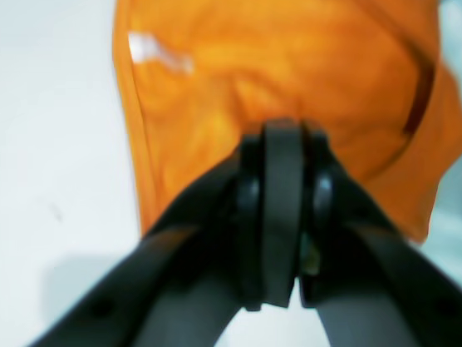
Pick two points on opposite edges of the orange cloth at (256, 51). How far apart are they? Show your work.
Physical size ≈ 19.9 cm
Edge pixels: (113, 47), (441, 58)
Apparent size = sqrt((441 - 113)^2 + (58 - 47)^2) = 328 px
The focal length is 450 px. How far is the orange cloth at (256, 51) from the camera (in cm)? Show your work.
Depth = focal length * physical size / apparent size = 450 * 19.9 / 328 = 27.3 cm
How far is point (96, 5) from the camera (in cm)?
23.4
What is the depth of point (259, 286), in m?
0.11
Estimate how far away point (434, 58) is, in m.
0.29
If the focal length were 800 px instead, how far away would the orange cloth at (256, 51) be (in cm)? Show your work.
Depth = focal length * physical size / apparent size = 800 * 19.9 / 328 = 48.5 cm
